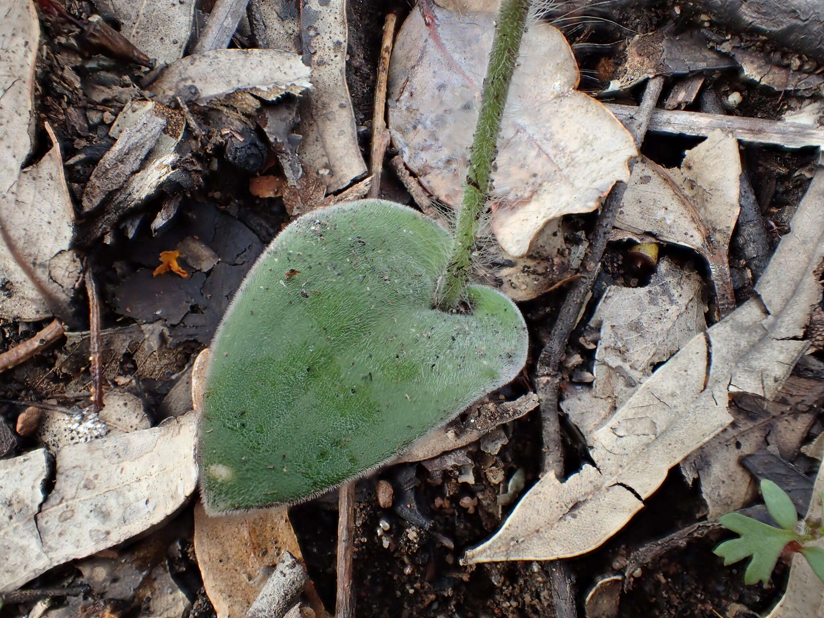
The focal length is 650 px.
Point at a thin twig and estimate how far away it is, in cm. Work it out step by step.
Location: (581, 295)
Edges: (544, 470), (654, 77)
Span in pixels = √((654 - 544)² + (470 - 77)²) = 408 px
Actual span ≈ 4.1 cm
Depth = focal length × actual span / span in pixels = 650 × 4.1 / 408 = 6.5 cm
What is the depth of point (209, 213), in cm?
6.8
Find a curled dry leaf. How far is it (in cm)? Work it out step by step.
Location: (691, 204)
Edges: (687, 153), (723, 315)
Span in pixels = √((723 - 687)² + (315 - 153)²) = 166 px
Actual span ≈ 1.7 cm
Depth = focal length × actual span / span in pixels = 650 × 1.7 / 166 = 6.7 cm
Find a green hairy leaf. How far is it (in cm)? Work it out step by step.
Location: (344, 355)
Edges: (202, 476), (450, 249)
Span in pixels = √((450 - 202)² + (476 - 249)²) = 336 px
Actual span ≈ 2.9 cm
Depth = focal length × actual span / span in pixels = 650 × 2.9 / 336 = 5.6 cm
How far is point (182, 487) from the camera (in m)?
0.058
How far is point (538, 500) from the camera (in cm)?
6.0
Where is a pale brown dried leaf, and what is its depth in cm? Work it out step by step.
Location: (532, 130)
Edges: (396, 46), (604, 194)
Span in pixels = √((604 - 396)² + (194 - 46)²) = 255 px
Actual span ≈ 2.7 cm
Depth = focal length × actual span / span in pixels = 650 × 2.7 / 255 = 6.9 cm
